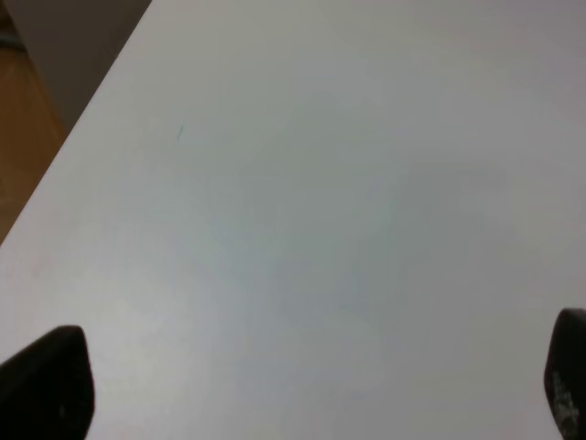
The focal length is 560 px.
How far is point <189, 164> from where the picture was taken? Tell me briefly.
The distance from the camera to point <189, 164> is 433 mm.
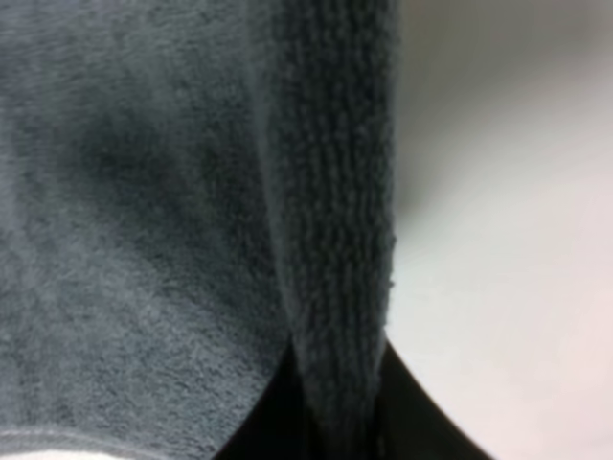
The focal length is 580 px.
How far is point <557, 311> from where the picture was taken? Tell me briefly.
The distance from the camera to point <557, 311> is 197 mm.
